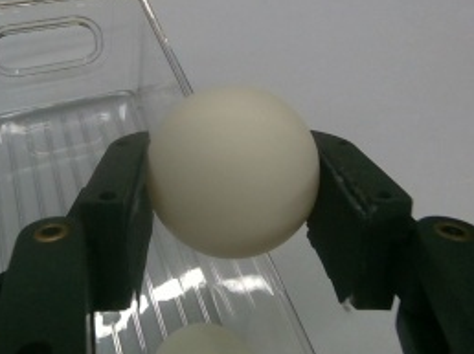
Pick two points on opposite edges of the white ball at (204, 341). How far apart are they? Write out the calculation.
True span ≈ 2.7 cm
Endpoints: (164, 341), (241, 341)
Apparent span = 241 - 164 = 77 px
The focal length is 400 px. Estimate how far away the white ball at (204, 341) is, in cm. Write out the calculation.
Depth = focal length * true span / apparent span = 400 * 2.7 / 77 = 14.0 cm
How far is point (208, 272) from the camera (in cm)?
19.4
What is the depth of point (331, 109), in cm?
26.4
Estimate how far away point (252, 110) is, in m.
0.075
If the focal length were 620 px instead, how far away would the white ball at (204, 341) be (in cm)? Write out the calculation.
Depth = focal length * true span / apparent span = 620 * 2.7 / 77 = 21.7 cm
